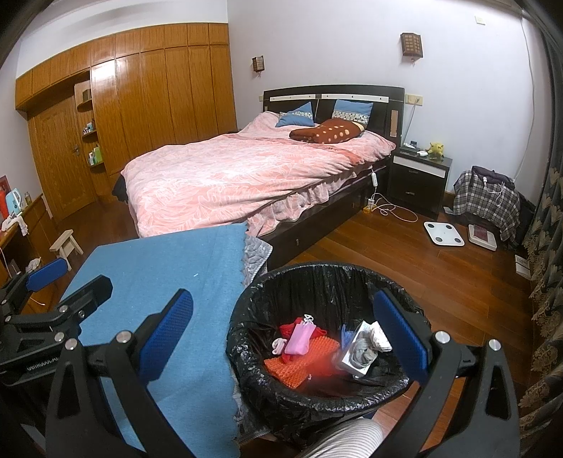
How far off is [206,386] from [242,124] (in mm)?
3779

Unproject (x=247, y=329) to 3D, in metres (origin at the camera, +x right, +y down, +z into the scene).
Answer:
(-0.054, 0.161, 0.322)

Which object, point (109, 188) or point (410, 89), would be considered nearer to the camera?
point (410, 89)

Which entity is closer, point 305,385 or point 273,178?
point 305,385

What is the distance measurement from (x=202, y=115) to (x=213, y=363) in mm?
3611

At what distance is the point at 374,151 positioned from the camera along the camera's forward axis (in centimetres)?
153.7

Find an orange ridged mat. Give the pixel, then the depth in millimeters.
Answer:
(300, 365), 351 millimeters

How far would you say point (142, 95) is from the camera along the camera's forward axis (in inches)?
87.56

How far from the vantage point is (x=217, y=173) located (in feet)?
3.324

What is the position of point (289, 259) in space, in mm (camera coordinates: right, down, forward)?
(43, 174, 1233)

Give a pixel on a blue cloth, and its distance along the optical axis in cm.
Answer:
(168, 268), 50.4 cm

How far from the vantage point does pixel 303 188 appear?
1150 mm

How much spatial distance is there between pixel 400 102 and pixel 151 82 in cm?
318.2

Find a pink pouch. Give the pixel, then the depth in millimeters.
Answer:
[300, 336], 402 millimeters

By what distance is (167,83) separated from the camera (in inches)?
93.98

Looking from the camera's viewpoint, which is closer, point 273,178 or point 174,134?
point 273,178

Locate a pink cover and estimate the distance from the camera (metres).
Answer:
[247,175], 0.985 metres

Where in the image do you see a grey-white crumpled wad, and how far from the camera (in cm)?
[364,350], 31.4 cm

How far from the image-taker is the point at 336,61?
1789 mm

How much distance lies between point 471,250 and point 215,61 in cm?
411.4

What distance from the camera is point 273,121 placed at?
235.1cm

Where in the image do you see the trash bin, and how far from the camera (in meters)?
(247, 340), 0.298 meters

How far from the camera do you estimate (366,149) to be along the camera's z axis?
4.845 feet
